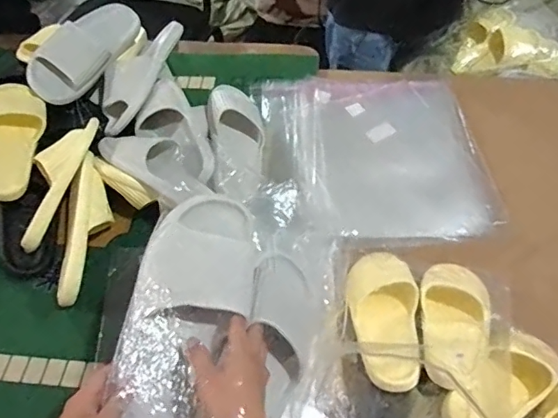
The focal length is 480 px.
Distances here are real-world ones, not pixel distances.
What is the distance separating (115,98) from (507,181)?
2.697 ft

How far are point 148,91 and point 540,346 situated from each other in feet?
2.560

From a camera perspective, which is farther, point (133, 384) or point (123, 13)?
point (123, 13)

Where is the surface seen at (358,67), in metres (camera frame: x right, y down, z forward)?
(0.181, -0.325, 1.106)

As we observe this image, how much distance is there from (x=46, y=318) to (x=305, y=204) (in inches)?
17.83

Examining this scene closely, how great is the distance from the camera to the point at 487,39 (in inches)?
46.00

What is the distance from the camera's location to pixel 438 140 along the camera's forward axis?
92.3 centimetres

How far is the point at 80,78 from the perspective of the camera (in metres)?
0.902

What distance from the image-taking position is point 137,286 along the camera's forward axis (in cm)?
52.2

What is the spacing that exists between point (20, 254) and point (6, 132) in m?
0.206

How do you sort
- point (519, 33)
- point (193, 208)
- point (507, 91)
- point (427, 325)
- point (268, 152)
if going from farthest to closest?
point (519, 33) → point (507, 91) → point (268, 152) → point (427, 325) → point (193, 208)

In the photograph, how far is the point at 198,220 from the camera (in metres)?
0.562

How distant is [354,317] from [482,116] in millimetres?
612

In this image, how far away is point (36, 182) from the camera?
0.826 m

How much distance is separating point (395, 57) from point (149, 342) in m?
0.981

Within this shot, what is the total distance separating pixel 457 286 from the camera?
2.292 ft

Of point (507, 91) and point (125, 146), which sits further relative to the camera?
point (507, 91)

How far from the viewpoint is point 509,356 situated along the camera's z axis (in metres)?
0.624

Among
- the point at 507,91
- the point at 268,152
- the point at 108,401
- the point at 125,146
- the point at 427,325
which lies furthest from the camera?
the point at 507,91

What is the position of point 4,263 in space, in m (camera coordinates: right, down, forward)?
(-0.464, 0.093, 0.817)

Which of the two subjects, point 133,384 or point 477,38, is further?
point 477,38

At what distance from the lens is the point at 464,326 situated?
0.664m

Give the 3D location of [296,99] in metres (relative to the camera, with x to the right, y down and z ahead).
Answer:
(0.036, -0.224, 0.984)
